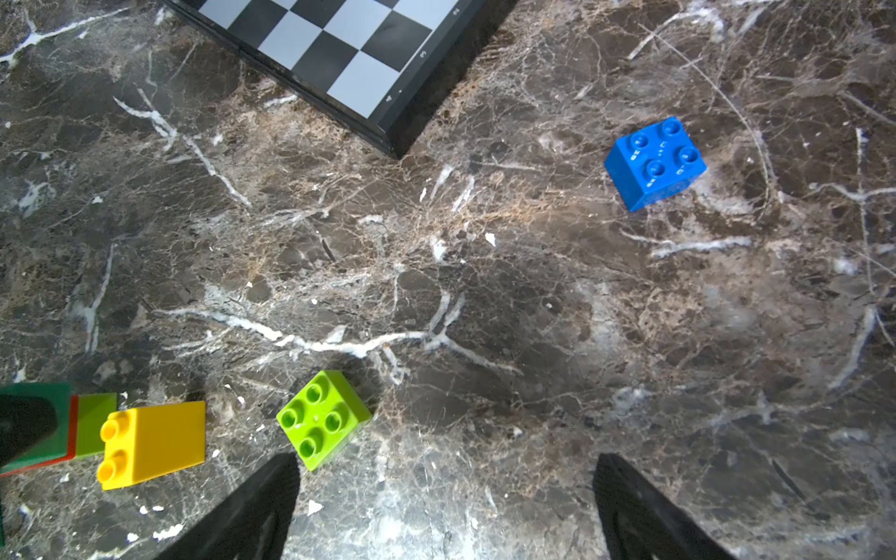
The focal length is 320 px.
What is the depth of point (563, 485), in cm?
15.0
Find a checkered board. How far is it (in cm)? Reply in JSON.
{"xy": [350, 49], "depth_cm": 19.1}
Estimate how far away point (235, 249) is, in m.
0.207
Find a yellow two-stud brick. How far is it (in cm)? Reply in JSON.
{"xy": [154, 438], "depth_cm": 15.5}
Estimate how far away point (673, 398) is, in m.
0.151
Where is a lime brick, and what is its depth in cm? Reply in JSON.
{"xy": [322, 418], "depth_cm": 15.4}
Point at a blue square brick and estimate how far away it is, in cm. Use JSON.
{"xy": [654, 164], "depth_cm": 15.6}
